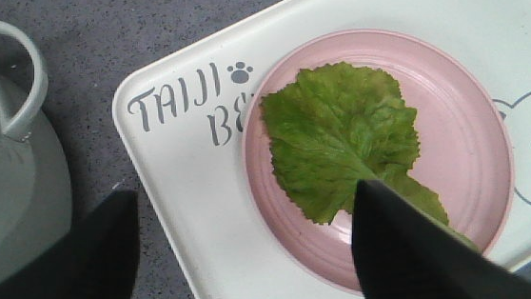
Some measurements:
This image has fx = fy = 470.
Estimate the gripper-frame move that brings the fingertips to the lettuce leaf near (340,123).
0.078 meters to the right, 0.080 meters down, 0.227 meters forward
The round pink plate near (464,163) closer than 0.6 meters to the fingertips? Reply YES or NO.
YES
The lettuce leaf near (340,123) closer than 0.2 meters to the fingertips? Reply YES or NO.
NO
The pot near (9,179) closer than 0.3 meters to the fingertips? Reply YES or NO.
YES
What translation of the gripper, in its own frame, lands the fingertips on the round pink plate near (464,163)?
0.177 meters to the right, 0.112 meters down, 0.222 meters forward
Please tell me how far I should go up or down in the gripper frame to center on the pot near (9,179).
0.061 meters down
